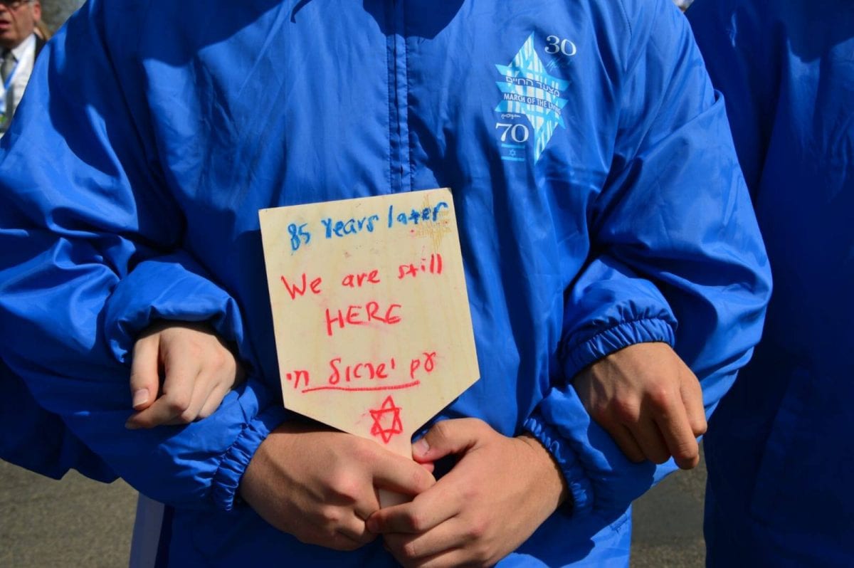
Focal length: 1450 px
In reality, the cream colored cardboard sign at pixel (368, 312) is 5.9 in wide.
